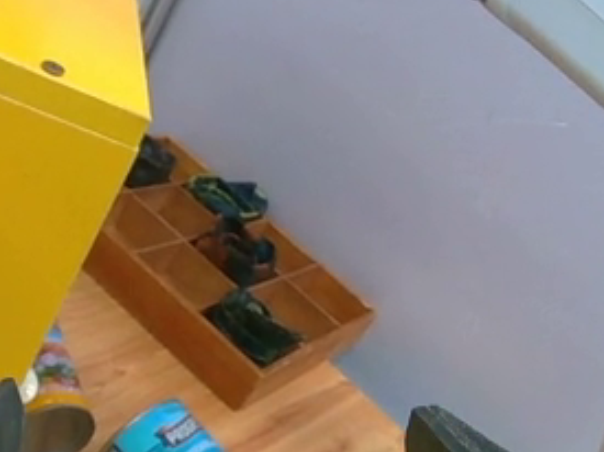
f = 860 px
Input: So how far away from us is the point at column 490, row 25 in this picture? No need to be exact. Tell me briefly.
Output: 890 mm.
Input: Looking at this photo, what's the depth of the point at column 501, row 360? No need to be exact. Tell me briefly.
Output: That's 923 mm.
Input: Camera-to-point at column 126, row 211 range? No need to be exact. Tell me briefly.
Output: Somewhere near 902 mm.
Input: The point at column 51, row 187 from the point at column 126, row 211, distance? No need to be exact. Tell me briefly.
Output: ~613 mm
